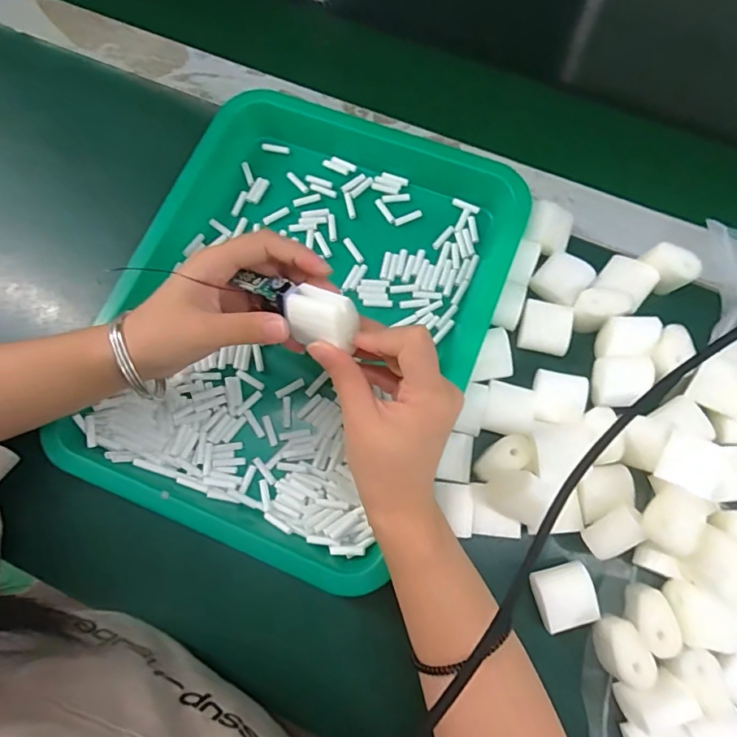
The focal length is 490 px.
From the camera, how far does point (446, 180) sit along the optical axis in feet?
1.279

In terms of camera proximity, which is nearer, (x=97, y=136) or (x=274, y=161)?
(x=274, y=161)

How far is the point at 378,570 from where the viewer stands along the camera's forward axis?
306 mm

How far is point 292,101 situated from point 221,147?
6.8 centimetres

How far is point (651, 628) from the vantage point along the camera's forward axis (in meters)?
0.291

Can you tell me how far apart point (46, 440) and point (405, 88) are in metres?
0.857

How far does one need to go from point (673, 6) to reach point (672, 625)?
2.624 feet

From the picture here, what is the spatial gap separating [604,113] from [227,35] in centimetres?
64.3

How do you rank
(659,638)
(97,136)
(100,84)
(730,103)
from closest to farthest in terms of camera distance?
(659,638) → (100,84) → (97,136) → (730,103)

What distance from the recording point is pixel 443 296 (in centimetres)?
37.7

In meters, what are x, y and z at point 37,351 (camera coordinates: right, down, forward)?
(-0.195, -0.010, 0.292)

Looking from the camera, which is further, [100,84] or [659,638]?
[100,84]

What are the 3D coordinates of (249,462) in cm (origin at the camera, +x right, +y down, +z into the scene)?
(-8.4, 6.6, 34.7)

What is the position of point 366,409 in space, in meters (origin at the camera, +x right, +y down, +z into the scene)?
(-0.001, 0.022, 0.262)

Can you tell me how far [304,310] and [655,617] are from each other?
0.273 metres

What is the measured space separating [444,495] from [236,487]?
0.464 ft

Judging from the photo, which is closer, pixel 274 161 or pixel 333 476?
pixel 333 476

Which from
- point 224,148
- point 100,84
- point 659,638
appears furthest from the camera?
point 100,84

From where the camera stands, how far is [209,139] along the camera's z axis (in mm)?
393

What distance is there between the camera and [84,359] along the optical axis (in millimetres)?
286

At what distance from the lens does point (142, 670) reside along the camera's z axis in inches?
10.20

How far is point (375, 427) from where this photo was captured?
25.9cm

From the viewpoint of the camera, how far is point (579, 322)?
0.356 metres
